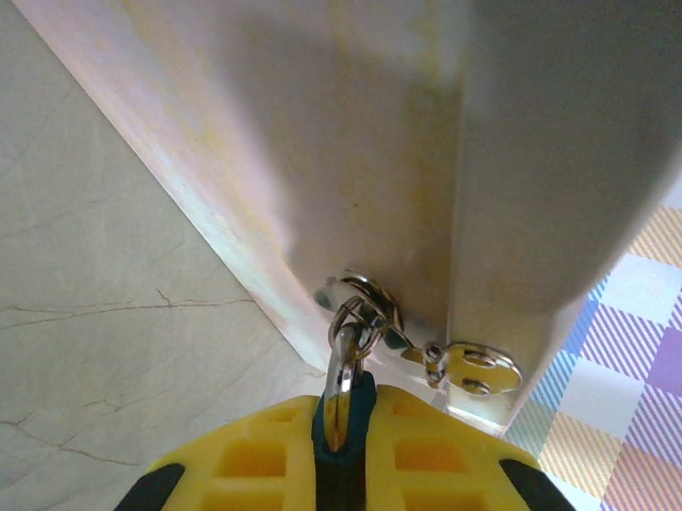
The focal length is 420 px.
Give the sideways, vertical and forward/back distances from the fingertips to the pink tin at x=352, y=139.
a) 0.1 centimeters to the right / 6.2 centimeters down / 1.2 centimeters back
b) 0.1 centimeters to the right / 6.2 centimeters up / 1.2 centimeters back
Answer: b) 0.1 centimeters to the right / 6.2 centimeters up / 1.2 centimeters back
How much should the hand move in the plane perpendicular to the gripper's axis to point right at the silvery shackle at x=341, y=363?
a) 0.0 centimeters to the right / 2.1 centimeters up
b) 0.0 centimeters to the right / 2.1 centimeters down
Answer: a) 0.0 centimeters to the right / 2.1 centimeters up
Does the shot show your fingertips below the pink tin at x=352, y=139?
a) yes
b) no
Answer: a) yes
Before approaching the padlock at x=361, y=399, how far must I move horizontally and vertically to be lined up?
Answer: 0.4 centimeters to the right / 1.3 centimeters up
